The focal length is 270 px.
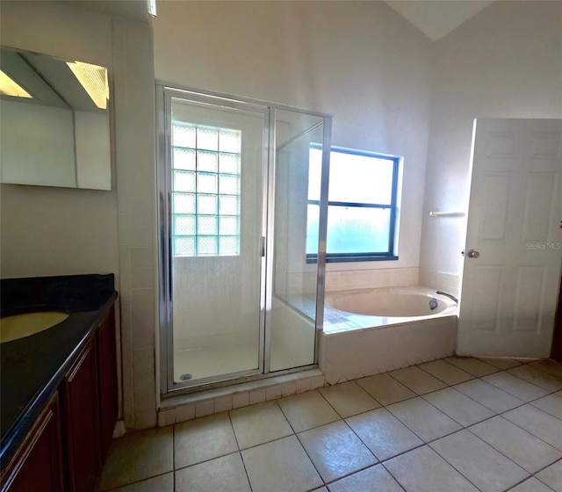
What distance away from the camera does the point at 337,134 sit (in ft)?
8.79

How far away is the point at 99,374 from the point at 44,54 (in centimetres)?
134

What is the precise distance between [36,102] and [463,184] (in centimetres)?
336

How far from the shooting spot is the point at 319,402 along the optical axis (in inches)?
69.2

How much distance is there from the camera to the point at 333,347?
1934 mm

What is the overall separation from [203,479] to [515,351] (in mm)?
2712

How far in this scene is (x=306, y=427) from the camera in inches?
60.5

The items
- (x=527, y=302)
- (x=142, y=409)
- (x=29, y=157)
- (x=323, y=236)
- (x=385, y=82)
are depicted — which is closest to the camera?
(x=29, y=157)

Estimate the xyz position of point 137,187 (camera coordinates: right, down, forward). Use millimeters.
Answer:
(-713, -290, 1331)

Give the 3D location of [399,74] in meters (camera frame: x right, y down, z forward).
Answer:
(1.27, -1.84, 2.87)

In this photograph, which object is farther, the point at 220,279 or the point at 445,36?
the point at 445,36

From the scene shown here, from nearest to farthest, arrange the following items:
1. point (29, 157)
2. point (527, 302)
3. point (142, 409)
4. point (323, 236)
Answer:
point (29, 157) < point (142, 409) < point (323, 236) < point (527, 302)

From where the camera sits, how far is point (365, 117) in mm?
2779

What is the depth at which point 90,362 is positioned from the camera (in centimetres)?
96

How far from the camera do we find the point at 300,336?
2.15 meters

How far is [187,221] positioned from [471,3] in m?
3.37

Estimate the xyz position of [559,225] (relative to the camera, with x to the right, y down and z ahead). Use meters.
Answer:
(2.32, -0.17, 2.22)

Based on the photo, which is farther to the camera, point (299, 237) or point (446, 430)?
point (299, 237)

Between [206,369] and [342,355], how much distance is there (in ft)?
3.29

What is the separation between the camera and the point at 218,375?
5.98 ft

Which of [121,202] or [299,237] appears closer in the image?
[121,202]

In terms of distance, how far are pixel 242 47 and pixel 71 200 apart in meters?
1.87

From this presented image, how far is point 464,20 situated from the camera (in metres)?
2.71
